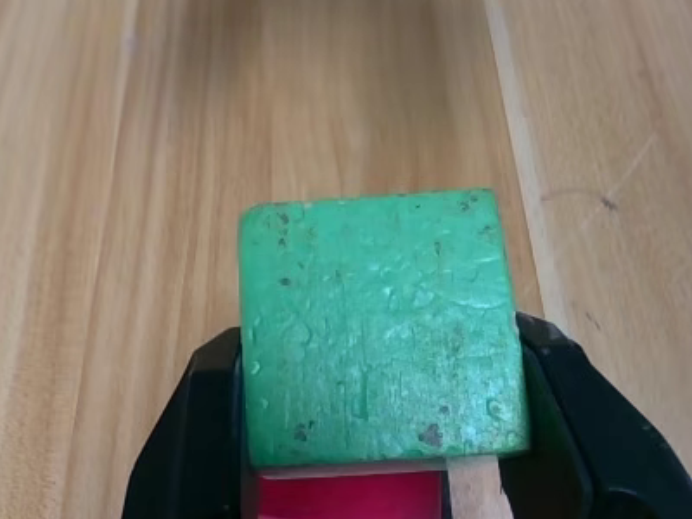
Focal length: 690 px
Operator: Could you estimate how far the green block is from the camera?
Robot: 9.8 cm
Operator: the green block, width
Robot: 4.0 cm
